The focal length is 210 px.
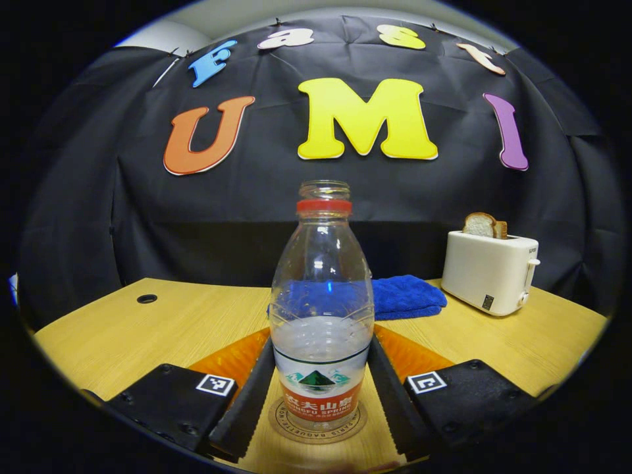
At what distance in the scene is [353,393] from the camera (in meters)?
0.101

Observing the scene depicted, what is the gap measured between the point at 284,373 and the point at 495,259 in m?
0.366

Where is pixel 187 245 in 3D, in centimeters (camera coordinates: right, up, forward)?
(-34.9, -2.6, 48.7)

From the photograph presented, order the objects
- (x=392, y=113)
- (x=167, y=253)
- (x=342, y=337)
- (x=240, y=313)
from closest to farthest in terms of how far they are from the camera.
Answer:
(x=342, y=337) → (x=240, y=313) → (x=392, y=113) → (x=167, y=253)

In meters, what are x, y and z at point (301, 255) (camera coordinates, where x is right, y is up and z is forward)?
(-0.008, -0.011, 0.104)

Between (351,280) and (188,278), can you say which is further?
(188,278)

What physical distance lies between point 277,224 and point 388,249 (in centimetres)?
26.0

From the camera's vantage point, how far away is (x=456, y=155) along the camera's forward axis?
38.4 centimetres

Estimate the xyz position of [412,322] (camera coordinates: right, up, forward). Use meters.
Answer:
(0.162, -0.165, 0.297)

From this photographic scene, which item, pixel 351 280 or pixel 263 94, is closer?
pixel 351 280

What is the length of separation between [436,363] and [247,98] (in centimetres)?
70.6

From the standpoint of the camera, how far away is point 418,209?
1.409ft

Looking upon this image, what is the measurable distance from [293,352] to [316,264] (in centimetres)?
5.7

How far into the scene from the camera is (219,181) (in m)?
0.460

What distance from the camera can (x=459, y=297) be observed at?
0.342m

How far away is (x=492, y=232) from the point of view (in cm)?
29.6

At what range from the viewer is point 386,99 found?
0.406 metres

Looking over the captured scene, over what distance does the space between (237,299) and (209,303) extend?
0.203 ft

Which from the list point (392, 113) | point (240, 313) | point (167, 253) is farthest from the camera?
point (167, 253)

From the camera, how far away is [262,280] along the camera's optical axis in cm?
49.2

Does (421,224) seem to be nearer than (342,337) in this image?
No

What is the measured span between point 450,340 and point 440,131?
20.51 inches

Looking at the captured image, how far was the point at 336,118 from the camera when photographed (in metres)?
0.429
